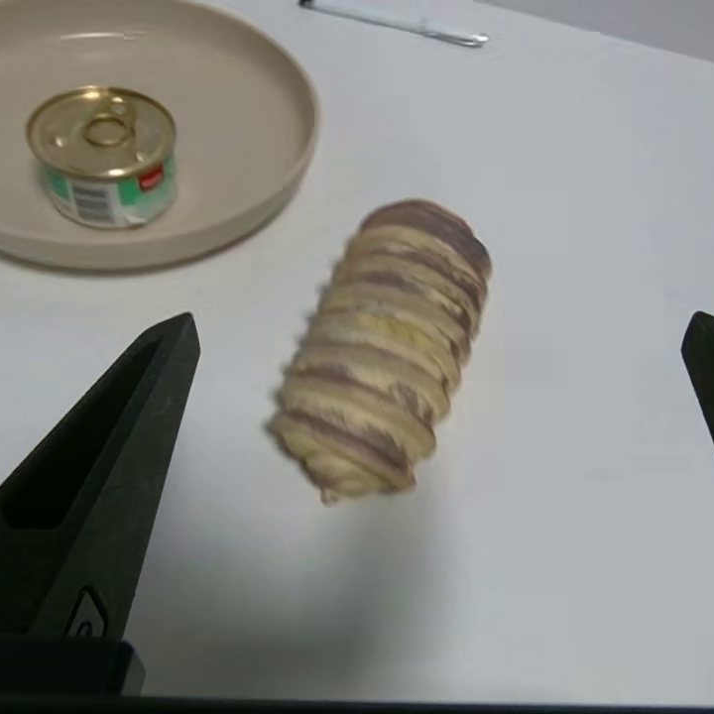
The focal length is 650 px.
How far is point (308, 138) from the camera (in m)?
0.34
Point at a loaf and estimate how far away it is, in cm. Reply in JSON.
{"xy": [382, 348], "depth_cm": 24.8}
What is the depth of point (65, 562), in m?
0.07
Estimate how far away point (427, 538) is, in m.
0.26
